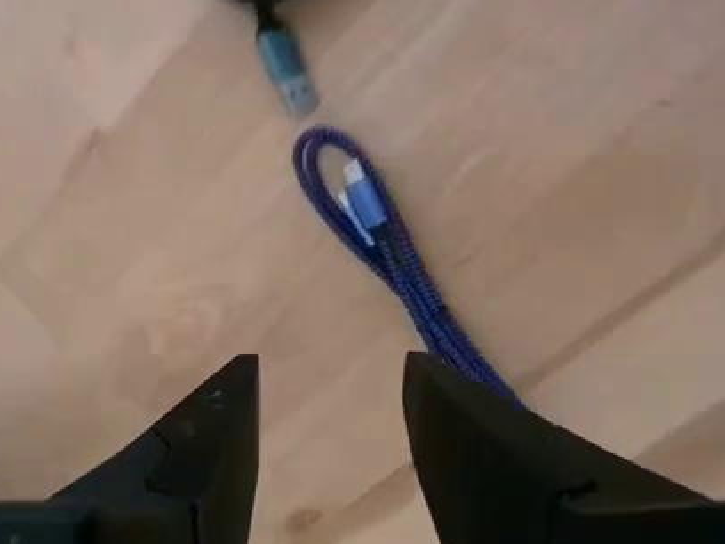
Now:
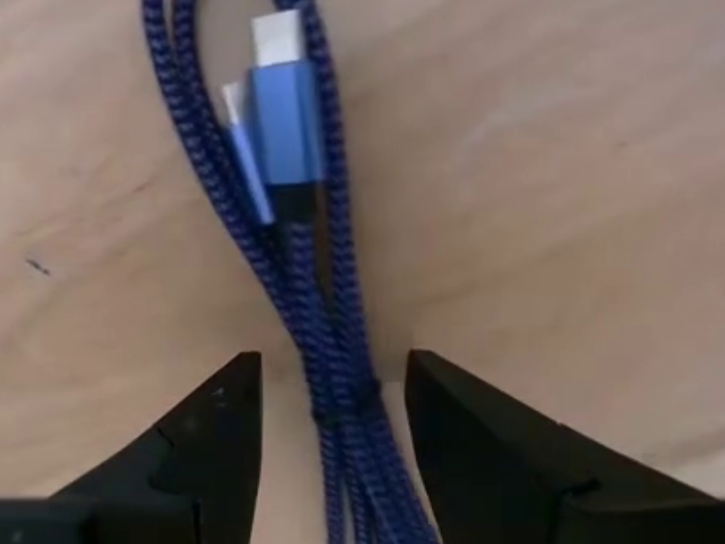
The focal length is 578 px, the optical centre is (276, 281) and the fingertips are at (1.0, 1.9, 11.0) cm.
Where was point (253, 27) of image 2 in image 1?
[343, 170]
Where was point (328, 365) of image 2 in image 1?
[420, 309]
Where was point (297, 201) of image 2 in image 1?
[381, 232]
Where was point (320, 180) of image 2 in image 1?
[387, 220]
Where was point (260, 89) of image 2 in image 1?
[352, 193]
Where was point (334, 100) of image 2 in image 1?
[383, 189]
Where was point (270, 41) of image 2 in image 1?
[351, 173]
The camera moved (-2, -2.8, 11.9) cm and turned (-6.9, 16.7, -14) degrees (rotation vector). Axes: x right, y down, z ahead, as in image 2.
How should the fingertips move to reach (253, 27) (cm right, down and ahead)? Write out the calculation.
Same point in image 1: (343, 170)
Lens distortion: small
With the camera's turn undone = (343, 170) rotated by (6.9, -16.7, 14) degrees = (209, 95)
Parallax in y = 95 - 27 = 68 px
Pixels from centre = 95 - 281 = -186 px
Depth = (focal length * move down - pixels from centre * move ahead) / parallax = (578 * (-2.8) - (-186) * 11.9) / 68 = (-1618.4 - (-2213.4)) / 68 = 595 / 68 = 8.8 cm
Right of the camera = (x - centre x) * depth / focal length = (253 - 276) * 8.8 / 578 = -0.4 cm
Down from the camera = (y - centre y) * depth / focal length = (27 - 281) * 8.8 / 578 = -3.9 cm
Offset = (right, down, depth) - fingertips = (-0.4, -3.9, 8.8) - (1.0, 1.9, 11.0) = (-1.4, -5.8, -2.2) cm
Between the fingers? no
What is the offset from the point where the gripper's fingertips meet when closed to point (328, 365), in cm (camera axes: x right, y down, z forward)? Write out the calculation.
Same point in image 1: (420, 309)
Lens distortion: small
With the camera's turn undone = (420, 309) rotated by (6.9, -16.7, 14) degrees = (248, 252)
Parallax in y = 252 - 365 = -113 px
Pixels from centre = 252 - 281 = -29 px
Depth = (focal length * move down - pixels from centre * move ahead) / parallax = (578 * (-2.8) - (-29) * 11.9) / (-113) = (-1618.4 - (-345.1)) / (-113) = -1273.3 / (-113) = 11.3 cm
Right of the camera = (x - centre x) * depth / focal length = (328 - 276) * 11.3 / 578 = 1.0 cm
Down from the camera = (y - centre y) * depth / focal length = (365 - 281) * 11.3 / 578 = 1.6 cm
Offset = (right, down, depth) - fingertips = (1.0, 1.6, 11.3) - (1.0, 1.9, 11.0) = (0.0, -0.3, 0.3) cm
Between the fingers? yes
